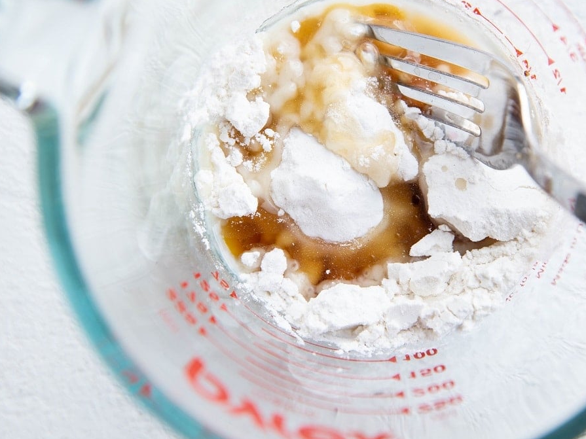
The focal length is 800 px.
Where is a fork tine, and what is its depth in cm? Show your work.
Location: (436, 48)
Opposite edges: (366, 24), (491, 63)
Size in pixels = √((491 - 366)² + (63 - 24)²) = 131 px
Real size ≈ 2.9 cm
Distance = focal length × real size / size in pixels = 800 × 2.9 / 131 = 17.7 cm
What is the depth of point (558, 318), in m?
0.173
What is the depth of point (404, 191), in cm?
18.6
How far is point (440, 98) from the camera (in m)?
0.178
